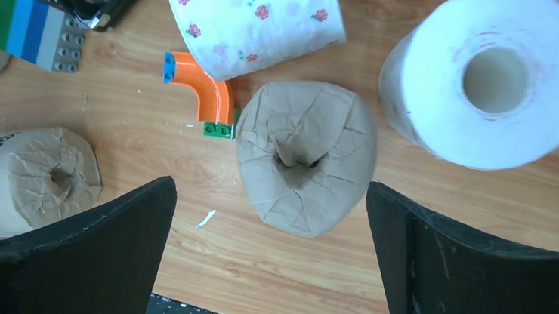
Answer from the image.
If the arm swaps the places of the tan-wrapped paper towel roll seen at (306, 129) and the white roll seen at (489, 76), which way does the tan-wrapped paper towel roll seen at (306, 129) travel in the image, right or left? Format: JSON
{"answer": "right"}

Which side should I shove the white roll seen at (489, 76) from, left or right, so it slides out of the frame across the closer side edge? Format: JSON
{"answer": "left"}

